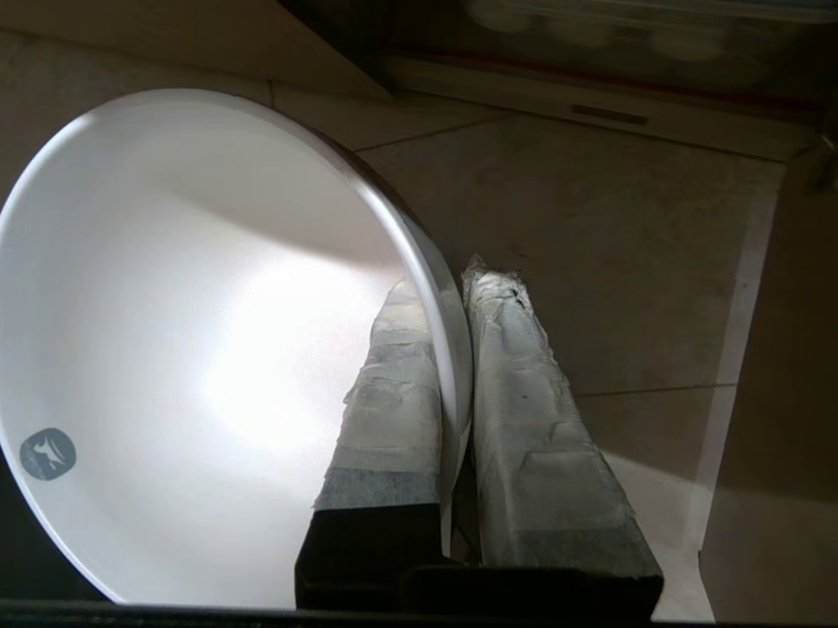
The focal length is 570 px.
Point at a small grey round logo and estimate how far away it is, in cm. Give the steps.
Location: (46, 454)
Endpoints: (34, 434), (61, 475)
Size in pixels = √((61 − 34)² + (475 − 434)²) = 49 px
Actual size ≈ 1.2 cm
Depth = focal length × actual size ÷ size in pixels = 570 × 1.2 ÷ 49 = 14.0 cm
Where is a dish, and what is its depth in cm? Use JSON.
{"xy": [195, 348], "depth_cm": 15.9}
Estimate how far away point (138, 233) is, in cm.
14.5
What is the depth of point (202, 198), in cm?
14.4
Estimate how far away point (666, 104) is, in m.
0.51
